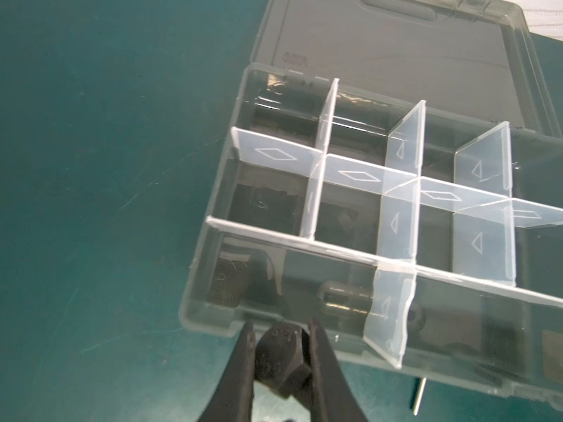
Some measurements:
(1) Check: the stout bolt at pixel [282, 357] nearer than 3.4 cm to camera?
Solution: No
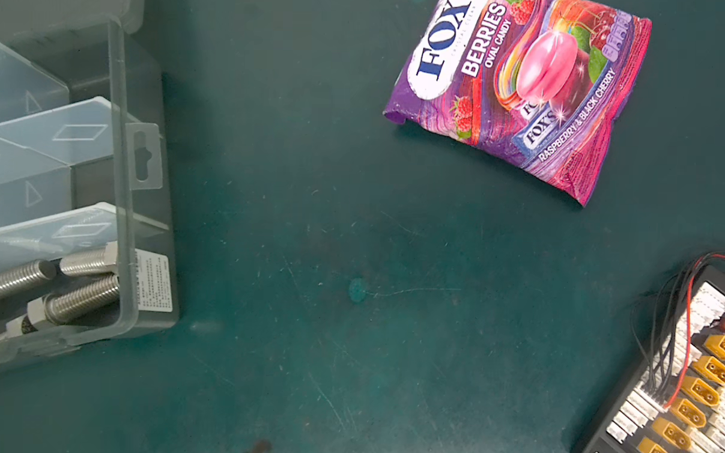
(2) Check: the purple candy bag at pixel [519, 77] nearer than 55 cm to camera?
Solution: Yes
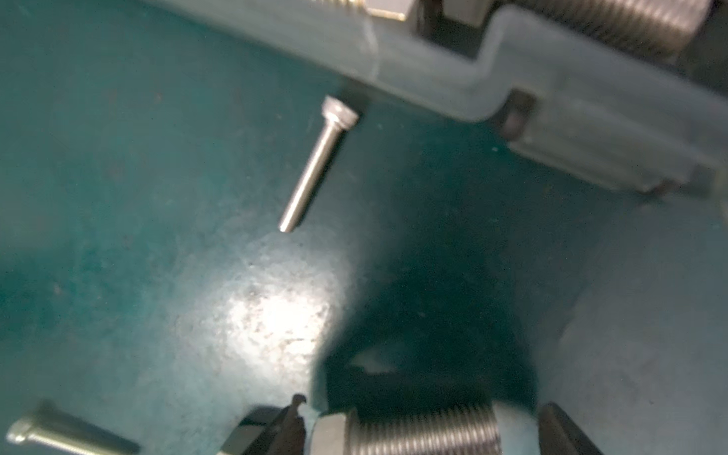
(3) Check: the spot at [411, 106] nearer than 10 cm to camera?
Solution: Yes
